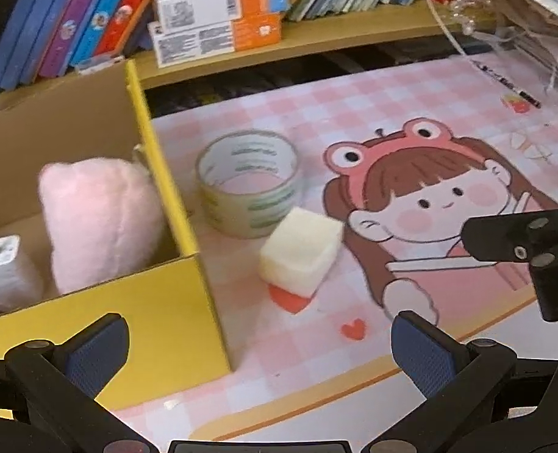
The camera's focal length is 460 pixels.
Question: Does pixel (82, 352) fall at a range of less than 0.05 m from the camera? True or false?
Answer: False.

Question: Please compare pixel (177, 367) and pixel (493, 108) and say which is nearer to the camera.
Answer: Pixel (177, 367).

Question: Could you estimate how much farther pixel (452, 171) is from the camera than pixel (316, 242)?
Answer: Roughly 0.089 m.

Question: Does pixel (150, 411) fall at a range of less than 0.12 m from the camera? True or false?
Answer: False.

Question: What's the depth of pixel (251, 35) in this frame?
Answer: Roughly 0.483 m.

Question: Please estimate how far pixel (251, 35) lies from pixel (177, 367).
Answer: Roughly 0.382 m.

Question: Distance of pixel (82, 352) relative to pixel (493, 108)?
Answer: Roughly 0.497 m.

